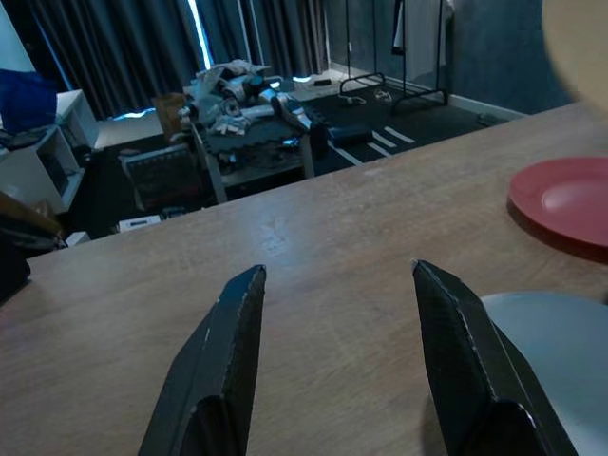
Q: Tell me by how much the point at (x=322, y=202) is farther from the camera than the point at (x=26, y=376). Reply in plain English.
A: The point at (x=322, y=202) is more remote from the camera than the point at (x=26, y=376) by 167 millimeters.
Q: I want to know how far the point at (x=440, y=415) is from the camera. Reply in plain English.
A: The point at (x=440, y=415) is at a depth of 84 millimeters.
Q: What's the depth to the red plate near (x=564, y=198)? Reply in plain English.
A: The red plate near (x=564, y=198) lies at roughly 409 millimeters from the camera.
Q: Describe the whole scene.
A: A dim room is seen from above a wooden table, with dark gripper fingers in the foreground and round tableware on the right. Behind the table are a cluttered workbench, dark curtains and a clothes rack against the wall.
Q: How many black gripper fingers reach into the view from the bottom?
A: Two
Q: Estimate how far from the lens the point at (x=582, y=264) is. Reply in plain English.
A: The distance from the camera to the point at (x=582, y=264) is 327 millimeters.
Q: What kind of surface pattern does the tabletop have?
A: It has a light brown wood-grain pattern.
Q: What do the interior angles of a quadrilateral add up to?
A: 360 degrees
